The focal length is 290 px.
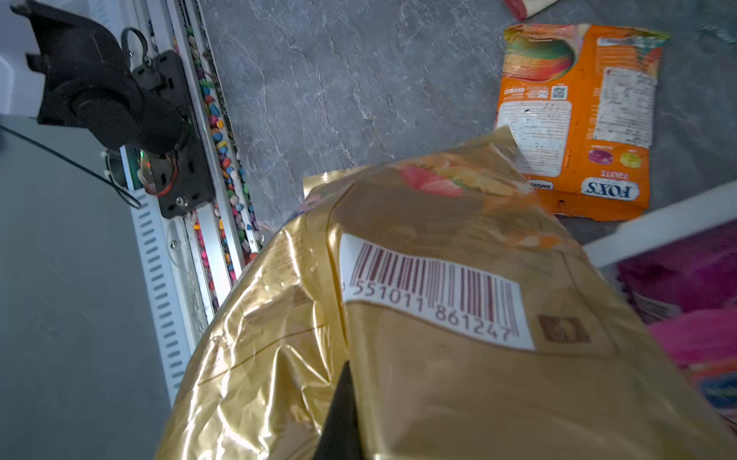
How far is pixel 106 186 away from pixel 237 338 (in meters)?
0.393

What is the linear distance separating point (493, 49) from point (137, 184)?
43.8 cm

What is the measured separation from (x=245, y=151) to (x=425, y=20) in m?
0.244

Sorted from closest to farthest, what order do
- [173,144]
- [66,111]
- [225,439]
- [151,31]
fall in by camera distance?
1. [225,439]
2. [66,111]
3. [173,144]
4. [151,31]

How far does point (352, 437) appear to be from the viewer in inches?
2.67

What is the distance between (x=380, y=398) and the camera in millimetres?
76

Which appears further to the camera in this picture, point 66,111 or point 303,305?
point 66,111

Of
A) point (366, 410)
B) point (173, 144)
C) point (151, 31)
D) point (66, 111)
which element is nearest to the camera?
point (366, 410)

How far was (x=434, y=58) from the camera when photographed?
0.304 meters

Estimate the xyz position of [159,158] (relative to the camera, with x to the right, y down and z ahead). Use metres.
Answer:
(-0.254, -0.081, 0.342)

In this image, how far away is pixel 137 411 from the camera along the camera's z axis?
0.349 m

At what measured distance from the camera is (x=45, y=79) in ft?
0.679

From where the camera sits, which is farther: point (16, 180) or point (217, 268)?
point (16, 180)

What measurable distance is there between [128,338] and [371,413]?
0.418 metres

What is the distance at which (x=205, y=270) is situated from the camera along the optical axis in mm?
347

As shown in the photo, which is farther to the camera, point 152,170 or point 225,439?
point 152,170

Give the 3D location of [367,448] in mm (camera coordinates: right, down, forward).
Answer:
(0, 44, 66)

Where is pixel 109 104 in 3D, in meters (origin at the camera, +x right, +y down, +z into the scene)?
(-0.228, -0.103, 0.244)

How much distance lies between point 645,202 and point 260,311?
0.304 meters

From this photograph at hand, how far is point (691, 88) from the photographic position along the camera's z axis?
0.263 m

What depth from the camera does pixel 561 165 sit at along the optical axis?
255mm

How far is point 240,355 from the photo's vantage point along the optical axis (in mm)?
119

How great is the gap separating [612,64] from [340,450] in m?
0.334
